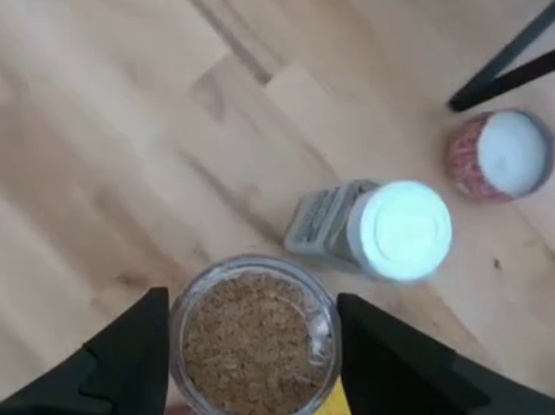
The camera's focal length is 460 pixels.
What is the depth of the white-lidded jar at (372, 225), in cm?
20.7
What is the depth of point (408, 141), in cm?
31.9
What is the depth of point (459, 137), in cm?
30.5
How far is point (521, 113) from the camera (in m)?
0.293
